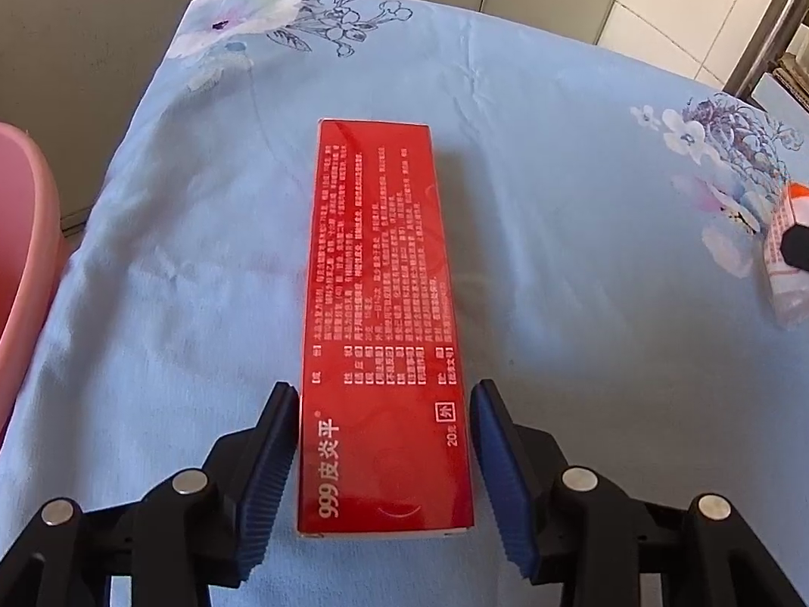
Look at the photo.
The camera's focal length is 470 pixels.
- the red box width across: 3.9cm
